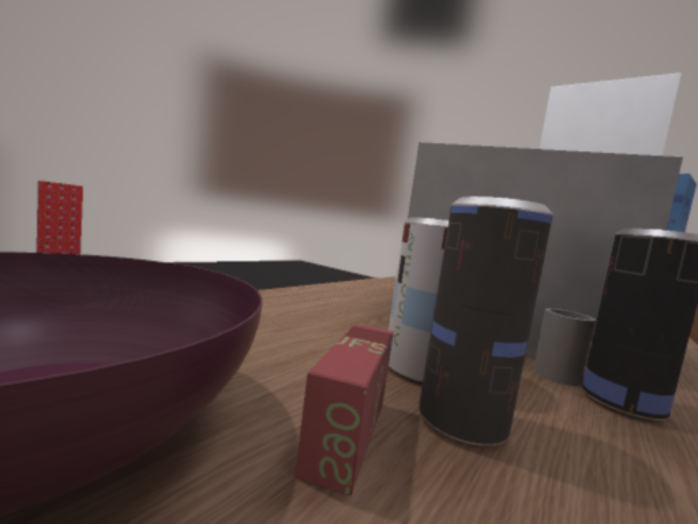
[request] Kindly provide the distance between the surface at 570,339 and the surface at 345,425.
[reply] 23.7 cm
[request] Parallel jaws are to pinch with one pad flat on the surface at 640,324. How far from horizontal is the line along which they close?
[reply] 0 degrees
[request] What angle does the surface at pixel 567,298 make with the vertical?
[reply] 0 degrees
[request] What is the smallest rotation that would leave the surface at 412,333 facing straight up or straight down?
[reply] 90 degrees
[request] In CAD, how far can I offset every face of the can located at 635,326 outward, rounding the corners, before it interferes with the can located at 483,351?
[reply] 10.0 cm
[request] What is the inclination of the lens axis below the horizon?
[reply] 7 degrees
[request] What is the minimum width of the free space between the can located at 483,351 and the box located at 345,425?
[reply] 2.2 cm
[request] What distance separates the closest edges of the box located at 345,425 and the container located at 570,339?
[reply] 16.9 cm
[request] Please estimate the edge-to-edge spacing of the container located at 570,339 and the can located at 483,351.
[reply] 10.9 cm
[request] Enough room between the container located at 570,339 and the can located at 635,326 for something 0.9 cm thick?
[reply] no
